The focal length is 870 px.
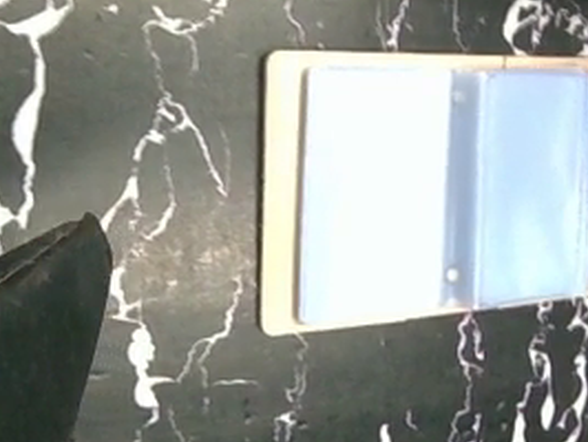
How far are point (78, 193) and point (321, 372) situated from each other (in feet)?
0.376

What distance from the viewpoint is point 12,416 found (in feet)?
0.383

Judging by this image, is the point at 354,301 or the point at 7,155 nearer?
the point at 7,155

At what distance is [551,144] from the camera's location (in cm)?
34.6

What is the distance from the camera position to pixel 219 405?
0.326 meters

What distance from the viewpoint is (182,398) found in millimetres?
321

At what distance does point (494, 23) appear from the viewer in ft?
1.108

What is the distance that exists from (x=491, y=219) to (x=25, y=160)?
176 mm

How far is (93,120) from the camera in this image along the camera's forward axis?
291 mm

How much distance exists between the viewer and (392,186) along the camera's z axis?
32.9 cm

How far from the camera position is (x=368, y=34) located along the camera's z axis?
32.0 cm

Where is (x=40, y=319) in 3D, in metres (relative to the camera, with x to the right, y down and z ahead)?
(-0.035, 0.013, 0.125)

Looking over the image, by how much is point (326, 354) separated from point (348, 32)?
12.3cm

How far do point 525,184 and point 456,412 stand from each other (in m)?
0.099

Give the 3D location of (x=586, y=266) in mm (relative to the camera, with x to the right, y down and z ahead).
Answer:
(125, 19, 363)

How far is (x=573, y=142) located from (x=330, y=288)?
11.9 cm

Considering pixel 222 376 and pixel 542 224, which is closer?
pixel 222 376

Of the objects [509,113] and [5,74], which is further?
[509,113]

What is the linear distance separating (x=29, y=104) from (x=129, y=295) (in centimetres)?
7.2

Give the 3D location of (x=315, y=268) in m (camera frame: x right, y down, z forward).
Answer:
(0.008, 0.017, 0.325)

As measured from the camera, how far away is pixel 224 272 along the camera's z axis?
317 millimetres

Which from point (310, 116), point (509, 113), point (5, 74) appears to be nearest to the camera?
point (5, 74)

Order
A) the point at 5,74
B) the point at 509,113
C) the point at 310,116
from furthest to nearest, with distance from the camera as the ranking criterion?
1. the point at 509,113
2. the point at 310,116
3. the point at 5,74
